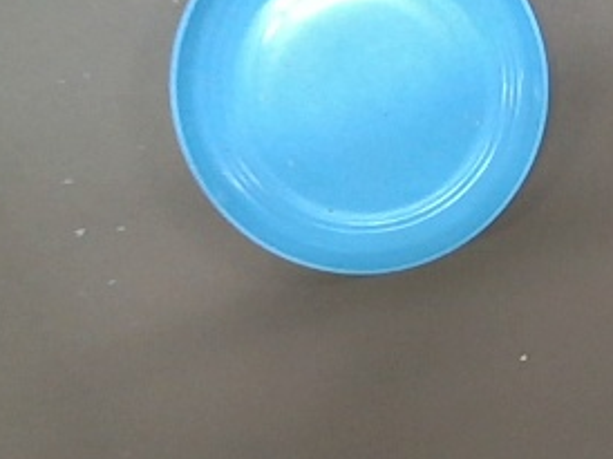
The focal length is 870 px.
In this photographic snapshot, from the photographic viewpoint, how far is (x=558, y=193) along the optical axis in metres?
0.49

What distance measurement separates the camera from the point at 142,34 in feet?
1.58

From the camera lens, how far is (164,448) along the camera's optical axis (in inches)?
21.66

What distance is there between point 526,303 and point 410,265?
0.266 feet

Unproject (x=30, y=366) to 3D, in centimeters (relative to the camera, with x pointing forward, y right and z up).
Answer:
(54.0, -16.3, -8.1)

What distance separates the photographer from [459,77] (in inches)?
18.41

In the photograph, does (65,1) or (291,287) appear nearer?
(65,1)

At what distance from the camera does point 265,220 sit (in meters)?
0.49

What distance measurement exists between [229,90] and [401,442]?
239mm

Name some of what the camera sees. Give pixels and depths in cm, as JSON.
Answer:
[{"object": "blue plate", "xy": [359, 86], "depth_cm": 47.4}]

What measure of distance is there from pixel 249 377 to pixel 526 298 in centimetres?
17.4

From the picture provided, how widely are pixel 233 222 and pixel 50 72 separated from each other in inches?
5.09

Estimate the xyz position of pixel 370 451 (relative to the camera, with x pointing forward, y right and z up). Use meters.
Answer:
(0.542, 0.041, -0.138)

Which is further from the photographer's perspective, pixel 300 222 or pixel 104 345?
pixel 104 345

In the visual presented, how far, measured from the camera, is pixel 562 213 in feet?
1.62

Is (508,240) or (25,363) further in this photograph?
(25,363)

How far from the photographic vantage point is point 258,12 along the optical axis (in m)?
0.46

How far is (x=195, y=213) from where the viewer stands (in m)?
0.51
